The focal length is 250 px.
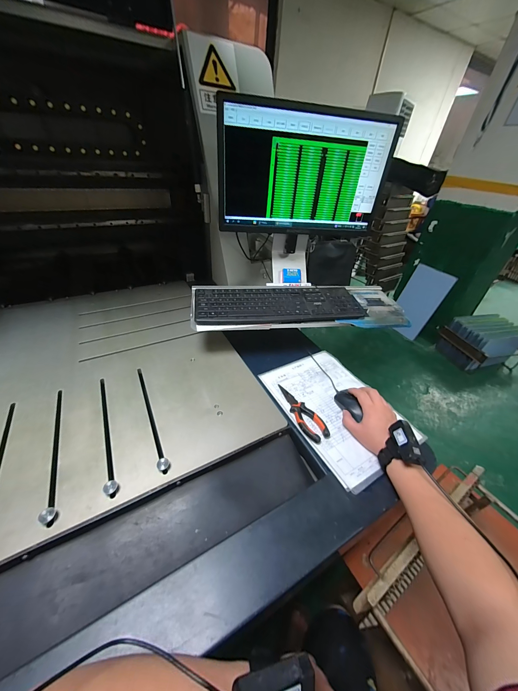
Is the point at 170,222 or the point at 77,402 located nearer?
the point at 77,402

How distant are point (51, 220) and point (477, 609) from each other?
4.901ft

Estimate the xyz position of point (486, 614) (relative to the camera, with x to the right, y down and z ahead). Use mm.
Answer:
(228, 270, 249)

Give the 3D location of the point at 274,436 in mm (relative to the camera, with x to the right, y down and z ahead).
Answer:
(31, 179, 490)

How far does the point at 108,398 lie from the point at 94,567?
0.28 m

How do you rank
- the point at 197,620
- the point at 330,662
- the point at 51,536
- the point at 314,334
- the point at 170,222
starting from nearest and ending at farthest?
the point at 197,620, the point at 51,536, the point at 330,662, the point at 170,222, the point at 314,334

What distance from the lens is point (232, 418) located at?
0.51 metres

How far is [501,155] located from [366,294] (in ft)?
6.03

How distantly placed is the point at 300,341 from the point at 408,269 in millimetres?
2171

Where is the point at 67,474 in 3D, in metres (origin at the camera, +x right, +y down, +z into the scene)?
(-0.310, 0.209, 0.401)

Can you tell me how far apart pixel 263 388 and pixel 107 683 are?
42.9cm

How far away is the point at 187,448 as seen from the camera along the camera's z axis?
0.45 metres

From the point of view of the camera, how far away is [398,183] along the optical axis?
2.08 m

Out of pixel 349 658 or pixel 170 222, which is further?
pixel 170 222

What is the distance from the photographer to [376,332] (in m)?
2.36

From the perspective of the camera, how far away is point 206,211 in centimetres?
88.7

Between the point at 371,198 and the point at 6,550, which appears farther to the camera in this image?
the point at 371,198

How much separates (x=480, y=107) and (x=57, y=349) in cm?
268.5

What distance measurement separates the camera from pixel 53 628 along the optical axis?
301 mm

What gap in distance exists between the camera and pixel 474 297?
2.09m

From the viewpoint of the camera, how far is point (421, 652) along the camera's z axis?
1.675 feet

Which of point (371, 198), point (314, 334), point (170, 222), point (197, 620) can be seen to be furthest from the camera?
point (314, 334)

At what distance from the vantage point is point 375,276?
2540 millimetres
